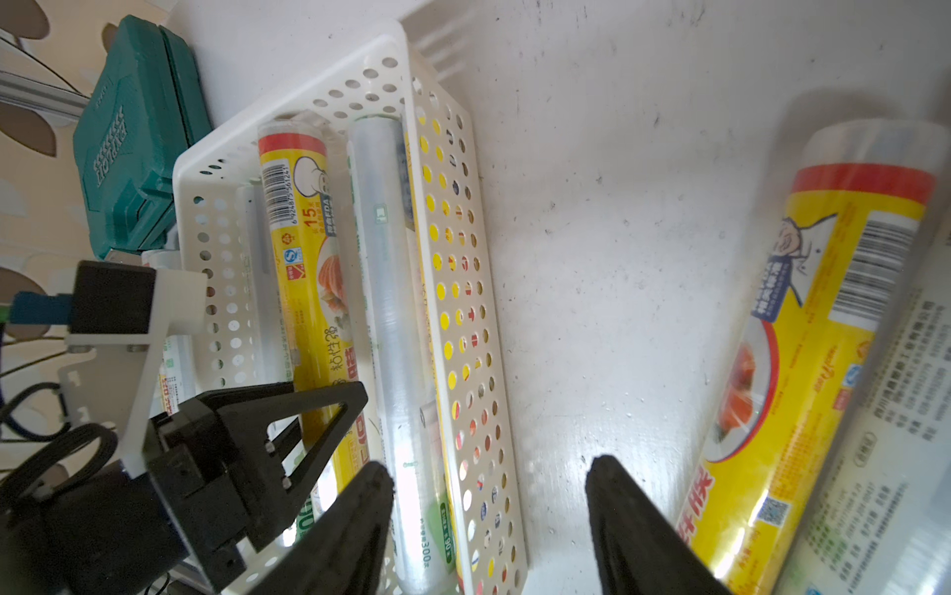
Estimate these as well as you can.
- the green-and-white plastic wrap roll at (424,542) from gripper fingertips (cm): 17.1
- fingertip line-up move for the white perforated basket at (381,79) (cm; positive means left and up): 6.0, 10.5
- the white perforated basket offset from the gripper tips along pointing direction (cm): 16.7
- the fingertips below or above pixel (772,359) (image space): below
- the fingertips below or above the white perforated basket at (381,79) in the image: below
